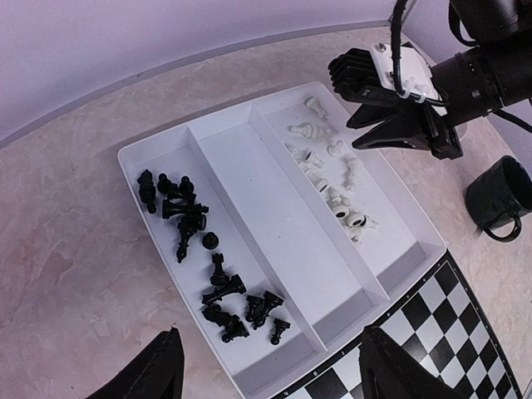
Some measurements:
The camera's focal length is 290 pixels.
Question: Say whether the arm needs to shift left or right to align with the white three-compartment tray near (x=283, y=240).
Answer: right

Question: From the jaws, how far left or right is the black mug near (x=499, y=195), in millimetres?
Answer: right 311

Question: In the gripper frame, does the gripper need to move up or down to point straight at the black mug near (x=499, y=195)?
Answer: down

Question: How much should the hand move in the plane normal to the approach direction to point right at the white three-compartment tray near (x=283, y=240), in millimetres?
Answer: right 17, down 79

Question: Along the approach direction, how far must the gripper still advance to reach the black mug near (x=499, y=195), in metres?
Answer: 0.213

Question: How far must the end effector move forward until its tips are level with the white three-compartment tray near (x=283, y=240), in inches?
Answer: 7.2

